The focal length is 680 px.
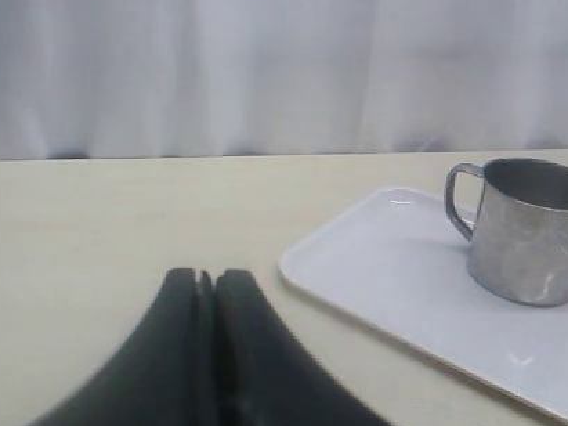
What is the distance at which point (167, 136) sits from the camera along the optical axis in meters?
0.701

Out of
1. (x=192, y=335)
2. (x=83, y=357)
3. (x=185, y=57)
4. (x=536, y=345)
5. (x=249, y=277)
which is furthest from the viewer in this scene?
(x=185, y=57)

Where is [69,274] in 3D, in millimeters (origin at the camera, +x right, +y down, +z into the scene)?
(-166, 48, 520)

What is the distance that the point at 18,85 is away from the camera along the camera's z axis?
0.648 meters

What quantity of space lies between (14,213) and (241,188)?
0.213m

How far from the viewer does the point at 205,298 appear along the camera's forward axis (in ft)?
0.340

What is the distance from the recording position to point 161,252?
0.555 metres

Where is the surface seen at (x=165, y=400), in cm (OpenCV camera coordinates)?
(-1.3, 2.0, 7.4)

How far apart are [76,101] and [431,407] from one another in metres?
0.444

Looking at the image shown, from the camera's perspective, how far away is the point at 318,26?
660mm

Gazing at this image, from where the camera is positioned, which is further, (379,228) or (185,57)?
(185,57)

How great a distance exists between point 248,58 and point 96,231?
23.0 cm

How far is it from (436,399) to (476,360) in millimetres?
47

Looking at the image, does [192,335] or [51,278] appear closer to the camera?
[192,335]

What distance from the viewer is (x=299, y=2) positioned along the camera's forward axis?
644mm

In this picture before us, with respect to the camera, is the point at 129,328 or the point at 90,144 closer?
the point at 129,328

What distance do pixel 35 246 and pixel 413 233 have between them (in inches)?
12.56

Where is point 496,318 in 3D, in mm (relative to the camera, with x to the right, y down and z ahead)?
(147, 73, 498)

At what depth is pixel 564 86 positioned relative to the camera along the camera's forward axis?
73.5 centimetres

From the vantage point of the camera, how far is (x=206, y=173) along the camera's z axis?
2.260 feet

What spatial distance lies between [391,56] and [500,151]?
0.568 feet

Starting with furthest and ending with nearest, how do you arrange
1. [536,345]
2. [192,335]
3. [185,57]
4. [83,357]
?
1. [185,57]
2. [536,345]
3. [83,357]
4. [192,335]

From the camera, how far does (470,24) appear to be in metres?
0.682
